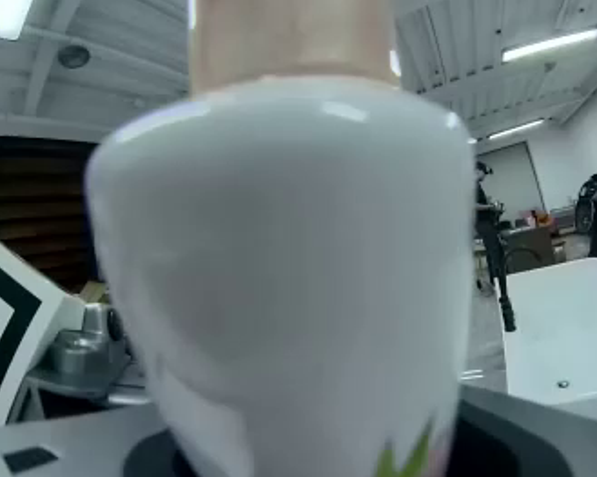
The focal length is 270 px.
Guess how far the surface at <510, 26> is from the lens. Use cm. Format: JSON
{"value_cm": 202.5}
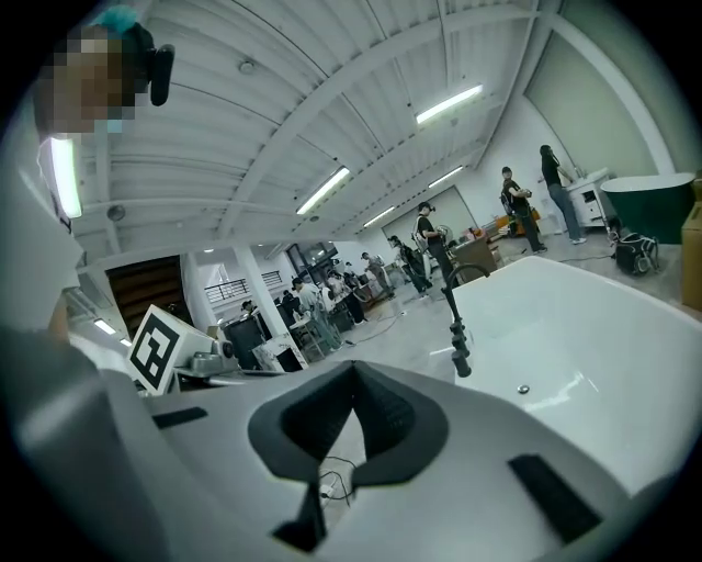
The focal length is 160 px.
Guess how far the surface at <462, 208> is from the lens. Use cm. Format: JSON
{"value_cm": 432.0}
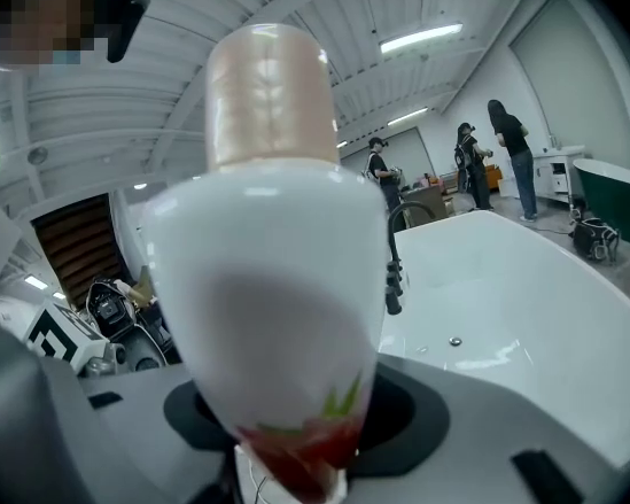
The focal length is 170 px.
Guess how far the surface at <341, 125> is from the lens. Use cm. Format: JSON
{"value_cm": 435.6}
